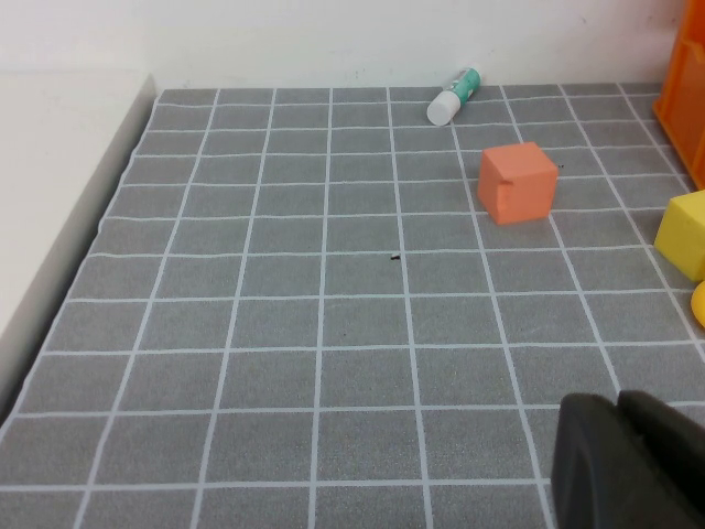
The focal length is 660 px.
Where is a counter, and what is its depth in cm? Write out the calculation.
Position in the image: (277, 332)
Edge pixels: (62, 306), (687, 304)
Size in the image = √((687 - 62)² + (306 - 304)²) = 625 px
True size ≈ 35.2 cm
Depth = focal length · true size / size in the image = 660 · 35.2 / 625 = 37.2 cm
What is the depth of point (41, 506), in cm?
28.9
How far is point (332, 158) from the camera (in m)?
0.499
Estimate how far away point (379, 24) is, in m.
0.550
